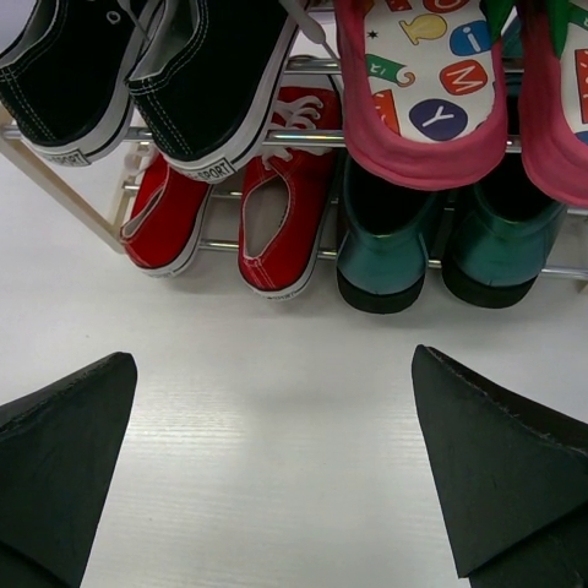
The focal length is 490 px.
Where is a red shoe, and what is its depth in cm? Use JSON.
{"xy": [159, 238], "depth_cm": 40.7}
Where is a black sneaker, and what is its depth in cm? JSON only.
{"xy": [59, 79], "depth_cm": 26.0}
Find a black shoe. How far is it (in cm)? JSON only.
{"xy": [203, 85], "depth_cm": 23.7}
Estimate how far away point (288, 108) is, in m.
0.435
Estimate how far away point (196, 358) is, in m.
0.451
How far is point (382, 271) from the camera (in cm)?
34.0
